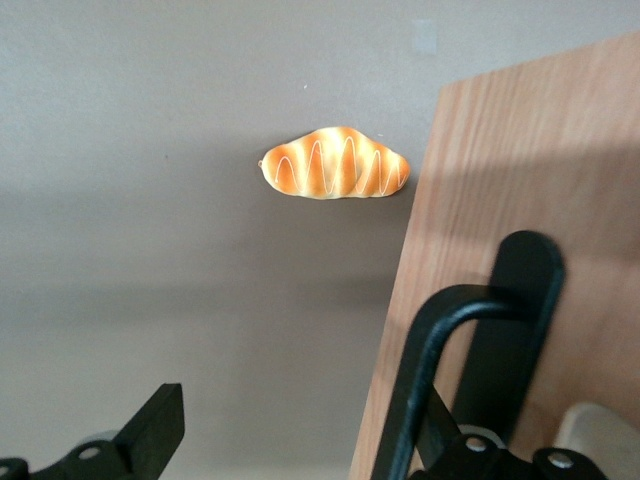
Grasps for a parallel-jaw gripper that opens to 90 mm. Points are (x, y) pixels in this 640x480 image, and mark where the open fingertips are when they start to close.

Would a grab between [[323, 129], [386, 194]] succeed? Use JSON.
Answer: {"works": false, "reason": "slips"}

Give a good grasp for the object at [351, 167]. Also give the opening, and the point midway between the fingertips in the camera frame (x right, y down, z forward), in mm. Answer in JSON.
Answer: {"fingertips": [[335, 116], [335, 208]], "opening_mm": 83, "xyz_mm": [12, -75, 356]}

